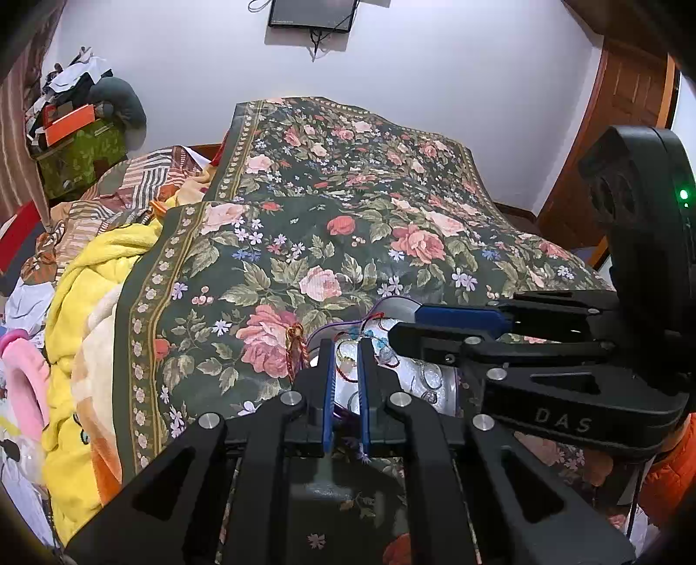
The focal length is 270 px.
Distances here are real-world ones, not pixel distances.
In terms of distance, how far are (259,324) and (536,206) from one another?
2.584m

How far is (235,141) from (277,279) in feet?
1.446

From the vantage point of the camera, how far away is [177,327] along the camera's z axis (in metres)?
0.165

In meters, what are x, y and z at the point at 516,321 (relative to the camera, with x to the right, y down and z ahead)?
(0.094, 0.023, 0.127)

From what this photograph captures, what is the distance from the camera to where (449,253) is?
0.260 metres

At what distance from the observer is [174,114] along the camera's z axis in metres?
1.035

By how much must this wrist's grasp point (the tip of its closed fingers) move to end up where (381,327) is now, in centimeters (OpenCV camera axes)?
(2.2, -0.2, 5.2)

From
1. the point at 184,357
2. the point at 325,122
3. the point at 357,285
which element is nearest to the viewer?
the point at 184,357

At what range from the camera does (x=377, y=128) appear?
2.243ft

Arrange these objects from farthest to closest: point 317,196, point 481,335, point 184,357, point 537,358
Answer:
point 317,196 > point 184,357 > point 481,335 > point 537,358

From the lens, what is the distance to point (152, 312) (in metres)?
0.173

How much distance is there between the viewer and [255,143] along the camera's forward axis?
48.1cm

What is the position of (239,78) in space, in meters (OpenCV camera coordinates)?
(-0.570, -1.047, 1.008)

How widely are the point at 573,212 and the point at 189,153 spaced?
244.4 centimetres

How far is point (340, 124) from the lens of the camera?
25.96 inches

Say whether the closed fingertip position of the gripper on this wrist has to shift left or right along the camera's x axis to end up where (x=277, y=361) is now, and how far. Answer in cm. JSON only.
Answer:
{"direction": "left", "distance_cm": 4.8}

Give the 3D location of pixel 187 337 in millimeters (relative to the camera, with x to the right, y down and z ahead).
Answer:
(-115, 40, 162)

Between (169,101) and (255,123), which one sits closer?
(255,123)

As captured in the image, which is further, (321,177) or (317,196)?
(321,177)

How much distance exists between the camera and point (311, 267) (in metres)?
0.236

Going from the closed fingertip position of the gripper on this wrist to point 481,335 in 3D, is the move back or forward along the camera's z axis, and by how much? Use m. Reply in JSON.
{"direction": "back", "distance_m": 0.024}

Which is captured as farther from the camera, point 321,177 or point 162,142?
point 162,142

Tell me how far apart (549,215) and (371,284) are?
93.21 inches

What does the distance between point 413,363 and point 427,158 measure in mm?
683

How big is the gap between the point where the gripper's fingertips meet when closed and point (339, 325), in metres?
0.057

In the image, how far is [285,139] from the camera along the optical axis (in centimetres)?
52.1

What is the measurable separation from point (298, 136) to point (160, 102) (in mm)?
1197
